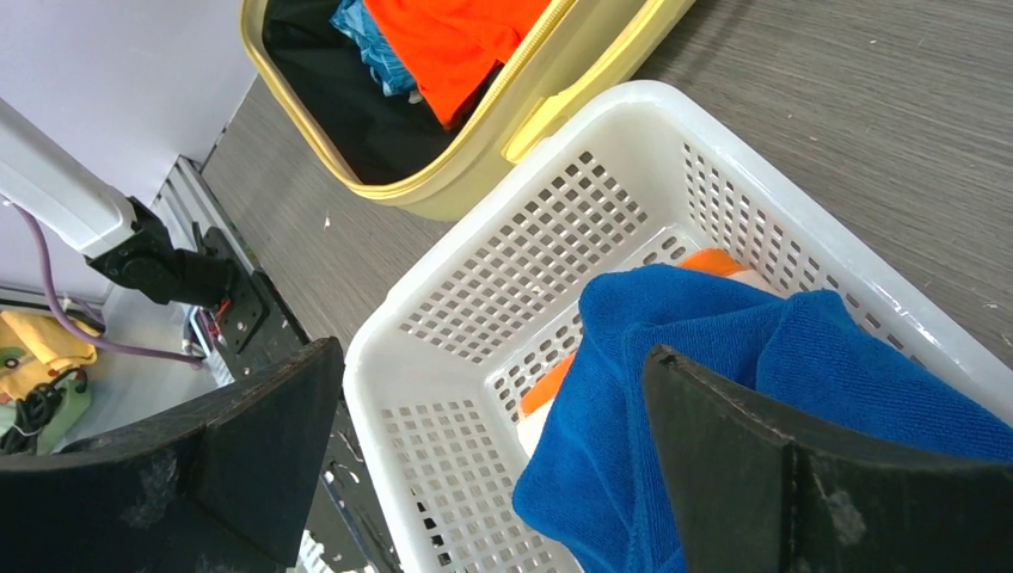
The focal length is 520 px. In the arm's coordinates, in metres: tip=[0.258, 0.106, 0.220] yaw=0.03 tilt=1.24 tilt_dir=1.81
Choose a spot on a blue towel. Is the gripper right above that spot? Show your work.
Blue towel: pixel (790, 346)
Where the gripper would land: (622, 395)
Offset right in the image ≈ 0.074 m
Offset up in the image ≈ 0.009 m
Image right, in the arm's axes = (cos(yaw), sin(yaw)) = (cos(0.03), sin(0.03)) = (1.000, 0.030)
Image up, in the arm's axes = (-sin(yaw), cos(yaw)) = (-0.030, 1.000)
Move = offset right × image right + offset up × image up = 0.074 × (1.000, 0.030) + 0.009 × (-0.030, 1.000) = (0.074, 0.011) m
Goal = tip + move = (0.258, 0.106) + (0.074, 0.011) = (0.332, 0.117) m
Distance to move = √(0.074² + 0.011²) = 0.075 m
Lined up (within 0.02 m)? 0.075 ≥ 0.02, so no
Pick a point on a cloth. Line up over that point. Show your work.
Cloth: pixel (452, 36)
Where the gripper would land: (622, 395)
Offset right in the image ≈ -0.131 m
Offset up in the image ≈ 0.304 m
Image right, in the arm's axes = (cos(yaw), sin(yaw)) = (cos(0.03), sin(0.03)) = (1.000, 0.030)
Image up, in the arm's axes = (-sin(yaw), cos(yaw)) = (-0.030, 1.000)
Move = offset right × image right + offset up × image up = -0.131 × (1.000, 0.030) + 0.304 × (-0.030, 1.000) = (-0.140, 0.300) m
Goal = tip + move = (0.258, 0.106) + (-0.140, 0.300) = (0.118, 0.406) m
Distance to move = √((-0.140)² + 0.300²) = 0.331 m
Lined up already (within 0.02 m)? 0.331 ≥ 0.02, so no
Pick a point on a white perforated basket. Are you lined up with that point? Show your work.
White perforated basket: pixel (642, 188)
Where the gripper would land: (622, 395)
Offset right in the image ≈ 0.008 m
Offset up in the image ≈ 0.129 m
Image right, in the arm's axes = (cos(yaw), sin(yaw)) = (cos(0.03), sin(0.03)) = (1.000, 0.030)
Image up, in the arm's axes = (-sin(yaw), cos(yaw)) = (-0.030, 1.000)
Move = offset right × image right + offset up × image up = 0.008 × (1.000, 0.030) + 0.129 × (-0.030, 1.000) = (0.004, 0.129) m
Goal = tip + move = (0.258, 0.106) + (0.004, 0.129) = (0.262, 0.235) m
Distance to move = √(0.004² + 0.129²) = 0.129 m
Lined up (within 0.02 m)? 0.129 ≥ 0.02, so no
